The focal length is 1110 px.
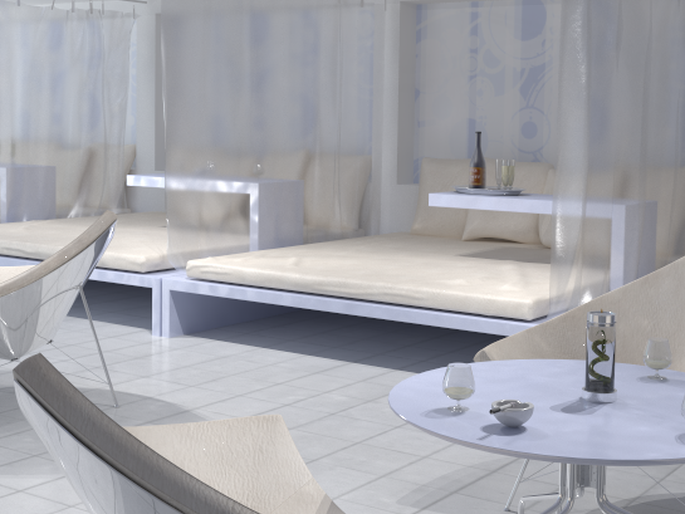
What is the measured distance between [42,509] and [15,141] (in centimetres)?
474

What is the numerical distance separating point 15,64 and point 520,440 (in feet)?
20.3

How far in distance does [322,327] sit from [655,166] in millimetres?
1971

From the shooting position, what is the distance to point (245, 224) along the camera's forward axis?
20.3ft

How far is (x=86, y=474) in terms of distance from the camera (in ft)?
5.68

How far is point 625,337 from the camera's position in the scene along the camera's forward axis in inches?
136

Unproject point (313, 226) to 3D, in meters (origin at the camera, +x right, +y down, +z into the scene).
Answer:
(-0.17, -0.18, 6.74)

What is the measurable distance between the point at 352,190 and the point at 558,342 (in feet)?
12.0

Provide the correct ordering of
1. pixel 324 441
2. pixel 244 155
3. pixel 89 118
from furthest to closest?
pixel 89 118 > pixel 244 155 > pixel 324 441

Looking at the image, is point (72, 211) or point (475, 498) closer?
point (475, 498)

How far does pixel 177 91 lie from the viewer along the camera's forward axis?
5.67m

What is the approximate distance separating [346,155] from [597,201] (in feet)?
8.35

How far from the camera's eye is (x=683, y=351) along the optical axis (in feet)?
11.0

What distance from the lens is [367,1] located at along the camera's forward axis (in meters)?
7.24

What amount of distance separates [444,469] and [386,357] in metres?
1.69

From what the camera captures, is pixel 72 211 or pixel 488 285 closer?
pixel 488 285

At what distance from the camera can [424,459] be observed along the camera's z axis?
12.2ft

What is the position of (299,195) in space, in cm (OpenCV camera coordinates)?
(-25, -37, 660)

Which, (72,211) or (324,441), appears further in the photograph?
(72,211)

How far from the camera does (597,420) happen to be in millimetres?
2210

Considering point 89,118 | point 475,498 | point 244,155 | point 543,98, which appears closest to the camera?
point 475,498

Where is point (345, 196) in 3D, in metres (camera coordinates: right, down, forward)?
(0.02, -0.38, 6.95)

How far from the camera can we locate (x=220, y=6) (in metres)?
5.91
